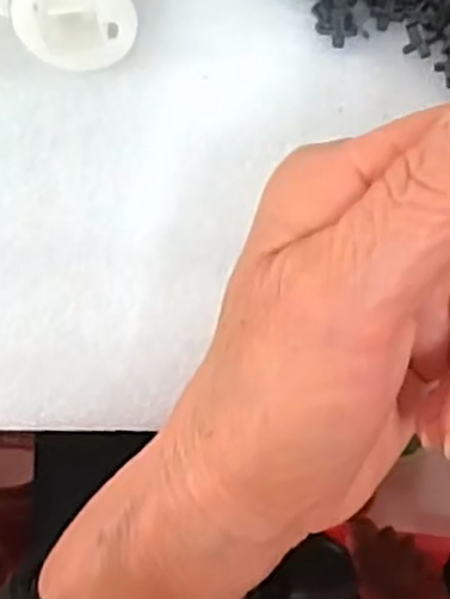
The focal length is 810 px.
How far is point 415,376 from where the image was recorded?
0.199m

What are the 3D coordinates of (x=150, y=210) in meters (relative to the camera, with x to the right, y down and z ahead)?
(-0.021, -0.026, 0.240)

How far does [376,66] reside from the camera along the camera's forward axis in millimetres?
236

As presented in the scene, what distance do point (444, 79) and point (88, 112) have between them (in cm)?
10.5

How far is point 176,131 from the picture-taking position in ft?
0.796

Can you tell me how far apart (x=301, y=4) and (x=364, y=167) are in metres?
0.095

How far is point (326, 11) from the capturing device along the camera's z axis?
0.782 feet

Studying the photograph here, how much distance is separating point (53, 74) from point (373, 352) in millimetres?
144

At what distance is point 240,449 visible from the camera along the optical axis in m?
0.166

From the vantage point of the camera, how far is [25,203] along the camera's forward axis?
24.6cm

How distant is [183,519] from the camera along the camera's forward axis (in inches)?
7.02

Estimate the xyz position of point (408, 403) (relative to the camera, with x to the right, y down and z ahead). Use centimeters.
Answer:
(4.7, 2.6, 20.1)

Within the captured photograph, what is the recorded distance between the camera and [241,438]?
165 millimetres

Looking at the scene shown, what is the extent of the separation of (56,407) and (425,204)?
0.419 feet

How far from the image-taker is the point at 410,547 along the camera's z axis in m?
0.767

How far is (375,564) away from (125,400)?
1.885ft

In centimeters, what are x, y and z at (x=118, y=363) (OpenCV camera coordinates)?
(-2.9, 1.8, 23.5)
